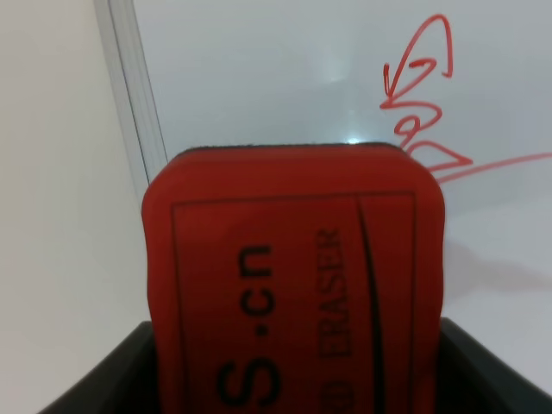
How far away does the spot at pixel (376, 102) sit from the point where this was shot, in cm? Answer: Approximately 23.1cm
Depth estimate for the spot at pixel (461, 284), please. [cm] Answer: Approximately 22.8cm
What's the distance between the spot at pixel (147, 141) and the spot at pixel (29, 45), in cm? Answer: Approximately 6.7cm
